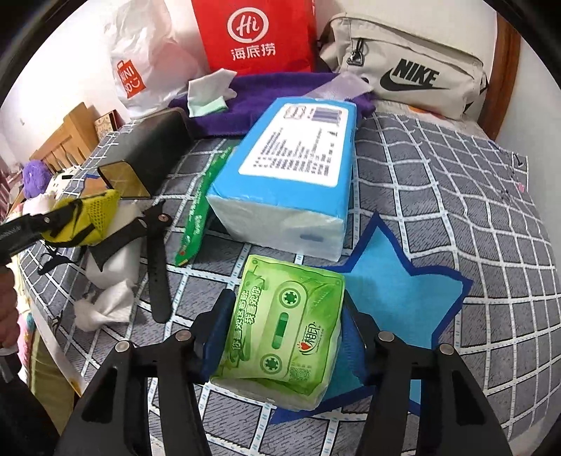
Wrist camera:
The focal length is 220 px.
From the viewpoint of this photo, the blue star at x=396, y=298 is 13.1 cm away.
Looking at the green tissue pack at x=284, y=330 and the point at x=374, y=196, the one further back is the point at x=374, y=196.
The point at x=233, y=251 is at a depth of 16.7 cm.
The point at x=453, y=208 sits 15.9 cm from the camera.
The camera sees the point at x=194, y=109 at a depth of 30.7 cm.
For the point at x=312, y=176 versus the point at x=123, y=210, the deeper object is the point at x=123, y=210.
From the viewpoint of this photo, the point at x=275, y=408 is 10.4 cm away.
